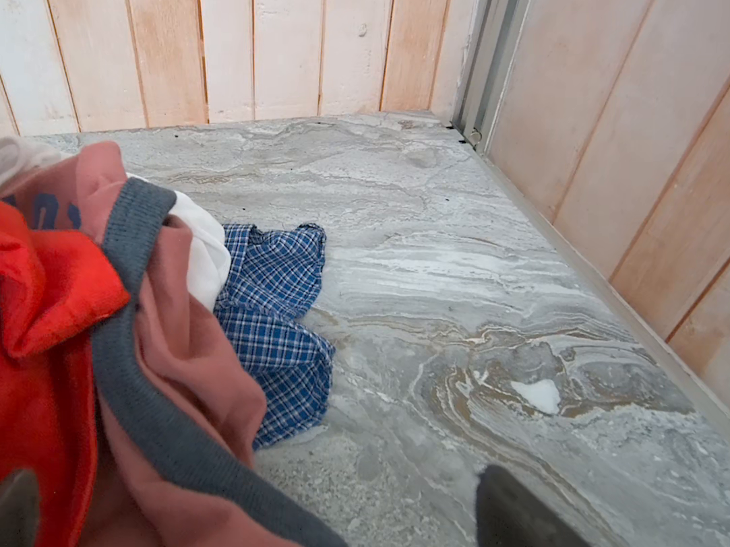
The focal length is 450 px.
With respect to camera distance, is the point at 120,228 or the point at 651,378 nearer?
the point at 120,228

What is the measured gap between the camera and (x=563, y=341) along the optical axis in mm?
280

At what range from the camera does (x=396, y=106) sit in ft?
1.657

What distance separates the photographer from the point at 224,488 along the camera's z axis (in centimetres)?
12.4

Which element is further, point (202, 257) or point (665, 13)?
point (665, 13)

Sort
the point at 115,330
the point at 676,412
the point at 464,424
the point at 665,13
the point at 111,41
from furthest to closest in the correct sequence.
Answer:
the point at 111,41 → the point at 665,13 → the point at 676,412 → the point at 464,424 → the point at 115,330

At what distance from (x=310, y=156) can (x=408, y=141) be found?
0.317 feet

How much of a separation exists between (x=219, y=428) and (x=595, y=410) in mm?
185

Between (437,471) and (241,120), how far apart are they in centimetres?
37.6

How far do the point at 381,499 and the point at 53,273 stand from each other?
0.154 m

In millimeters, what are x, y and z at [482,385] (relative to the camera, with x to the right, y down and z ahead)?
(54, 51, 252)

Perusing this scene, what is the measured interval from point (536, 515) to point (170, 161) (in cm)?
37.2

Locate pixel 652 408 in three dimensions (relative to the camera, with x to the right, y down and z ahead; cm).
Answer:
(13.0, 5.8, 25.8)

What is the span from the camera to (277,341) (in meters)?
0.213

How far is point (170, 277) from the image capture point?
14.4 cm

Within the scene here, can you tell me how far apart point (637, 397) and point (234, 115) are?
392mm

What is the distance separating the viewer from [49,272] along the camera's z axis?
11.6 centimetres

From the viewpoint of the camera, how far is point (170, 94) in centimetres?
42.1

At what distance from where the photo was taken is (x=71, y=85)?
385 millimetres

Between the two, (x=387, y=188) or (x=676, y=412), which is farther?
(x=387, y=188)

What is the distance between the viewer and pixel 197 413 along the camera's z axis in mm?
130

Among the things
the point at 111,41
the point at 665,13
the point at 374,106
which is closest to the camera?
the point at 665,13

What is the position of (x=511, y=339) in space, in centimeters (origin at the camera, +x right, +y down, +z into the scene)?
(7.5, 3.3, 27.6)
